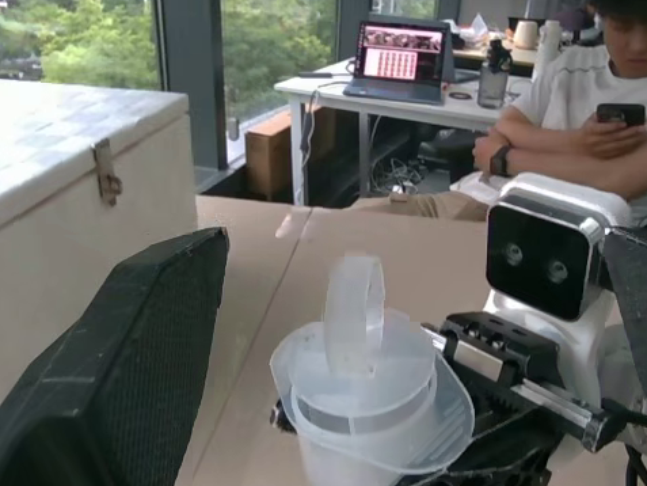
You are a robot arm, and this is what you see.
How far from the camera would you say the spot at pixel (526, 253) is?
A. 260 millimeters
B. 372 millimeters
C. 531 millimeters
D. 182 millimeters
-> D
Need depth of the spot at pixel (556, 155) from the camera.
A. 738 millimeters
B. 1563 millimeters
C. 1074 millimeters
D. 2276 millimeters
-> C
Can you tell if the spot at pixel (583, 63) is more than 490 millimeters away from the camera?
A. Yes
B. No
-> A
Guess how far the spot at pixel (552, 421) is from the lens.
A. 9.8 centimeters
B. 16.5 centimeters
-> B
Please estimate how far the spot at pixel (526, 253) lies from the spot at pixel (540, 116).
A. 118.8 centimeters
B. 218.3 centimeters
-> A
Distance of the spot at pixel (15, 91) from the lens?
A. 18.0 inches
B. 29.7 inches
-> A
